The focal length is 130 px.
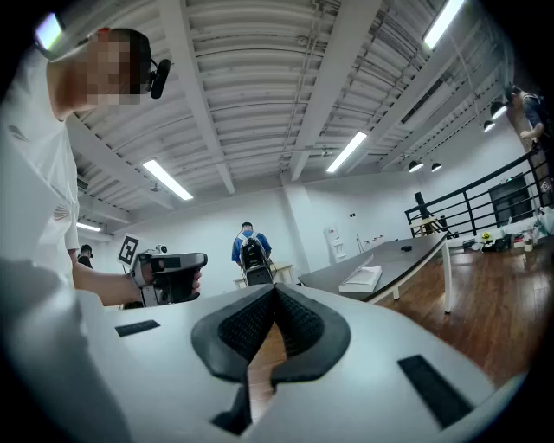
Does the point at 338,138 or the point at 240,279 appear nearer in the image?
the point at 240,279

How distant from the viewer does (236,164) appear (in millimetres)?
2763

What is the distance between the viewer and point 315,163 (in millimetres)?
3518

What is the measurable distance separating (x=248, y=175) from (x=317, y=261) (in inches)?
111.00

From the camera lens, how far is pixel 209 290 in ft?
9.03

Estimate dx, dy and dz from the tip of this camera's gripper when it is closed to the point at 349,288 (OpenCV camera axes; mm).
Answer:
(419, 337, 508)

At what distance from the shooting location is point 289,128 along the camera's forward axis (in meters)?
2.11

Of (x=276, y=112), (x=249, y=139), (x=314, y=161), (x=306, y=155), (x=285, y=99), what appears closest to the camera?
(x=285, y=99)

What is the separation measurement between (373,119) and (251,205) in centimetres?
360.8

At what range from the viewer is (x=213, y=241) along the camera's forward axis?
3024 millimetres

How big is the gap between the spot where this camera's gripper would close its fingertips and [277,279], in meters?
3.22

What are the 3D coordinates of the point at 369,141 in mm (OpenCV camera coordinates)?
(2404, -1963, 2609)

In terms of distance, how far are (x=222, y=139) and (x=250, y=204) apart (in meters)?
1.72

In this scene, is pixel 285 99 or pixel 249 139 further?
pixel 249 139

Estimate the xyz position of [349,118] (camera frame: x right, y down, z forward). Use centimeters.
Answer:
(151.8, -203.0, 206.2)

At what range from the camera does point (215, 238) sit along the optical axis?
305.0cm

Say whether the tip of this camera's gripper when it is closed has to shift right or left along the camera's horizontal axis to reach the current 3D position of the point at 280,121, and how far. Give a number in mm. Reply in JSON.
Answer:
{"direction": "right", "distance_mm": 112}

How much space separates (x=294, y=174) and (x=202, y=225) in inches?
105.28

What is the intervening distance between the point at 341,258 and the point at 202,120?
3.78m

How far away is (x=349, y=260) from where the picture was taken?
4.143 feet

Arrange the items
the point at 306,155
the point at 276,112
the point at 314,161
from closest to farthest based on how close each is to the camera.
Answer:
the point at 276,112, the point at 306,155, the point at 314,161

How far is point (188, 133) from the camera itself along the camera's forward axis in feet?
5.26

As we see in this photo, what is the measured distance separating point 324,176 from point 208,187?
3381 millimetres

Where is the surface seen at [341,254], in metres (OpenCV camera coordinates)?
(1.640, 0.900, 2.945)

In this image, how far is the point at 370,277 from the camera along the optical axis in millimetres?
587

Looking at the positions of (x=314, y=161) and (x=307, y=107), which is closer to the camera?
(x=307, y=107)

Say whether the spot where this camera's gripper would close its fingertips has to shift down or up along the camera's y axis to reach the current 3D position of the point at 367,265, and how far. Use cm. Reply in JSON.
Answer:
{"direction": "down", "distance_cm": 32.6}
